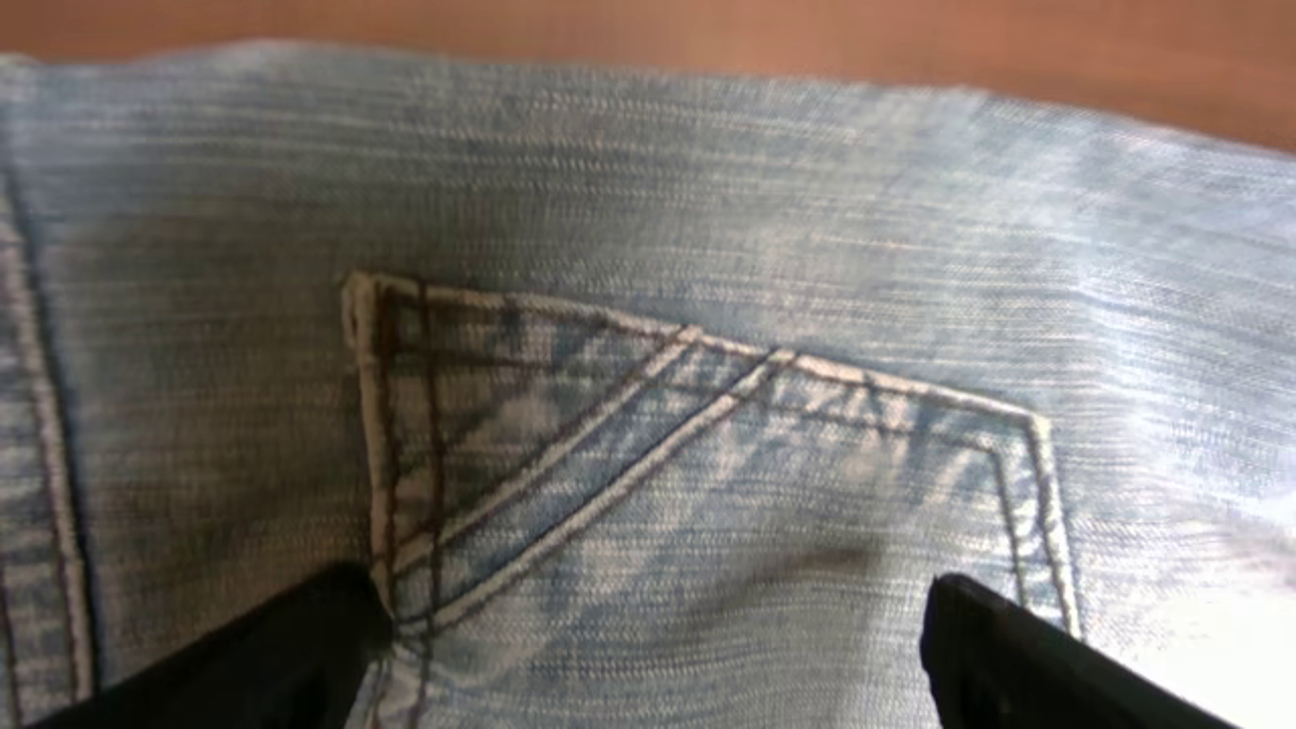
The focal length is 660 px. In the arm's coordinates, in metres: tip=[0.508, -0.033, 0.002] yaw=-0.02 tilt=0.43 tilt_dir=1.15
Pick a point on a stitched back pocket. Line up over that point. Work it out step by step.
Stitched back pocket: pixel (681, 503)
Going straight down, the gripper lands at: (630, 568)
Error right in the picture ≈ 0.009 m
Error up in the picture ≈ 0.010 m
Picture right, in the arm's axes = (cos(yaw), sin(yaw)) = (cos(-0.02), sin(-0.02)) = (1.000, -0.020)
Picture up, in the arm's axes = (-sin(yaw), cos(yaw)) = (0.020, 1.000)
Move = error right · picture right + error up · picture up = 0.009 · (1.000, -0.020) + 0.010 · (0.020, 1.000) = (0.009, 0.010) m
Target = tip + move = (0.508, -0.033) + (0.009, 0.010) = (0.517, -0.023) m
Length of the move = √(0.009² + 0.010²) = 0.013 m
Lined up to begin with (within 0.02 m)? 0.013 < 0.02, so yes
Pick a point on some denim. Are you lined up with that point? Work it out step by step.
Denim: pixel (847, 337)
Going straight down, the gripper lands at: (630, 568)
Error right in the picture ≈ 0.037 m
Error up in the picture ≈ 0.038 m
Picture right, in the arm's axes = (cos(yaw), sin(yaw)) = (cos(-0.02), sin(-0.02)) = (1.000, -0.020)
Picture up, in the arm's axes = (-sin(yaw), cos(yaw)) = (0.020, 1.000)
Move = error right · picture right + error up · picture up = 0.037 · (1.000, -0.020) + 0.038 · (0.020, 1.000) = (0.038, 0.037) m
Target = tip + move = (0.508, -0.033) + (0.038, 0.037) = (0.546, 0.004) m
Length of the move = √(0.038² + 0.037²) = 0.053 m
Lined up (within 0.02 m)? 0.053 ≥ 0.02, so no
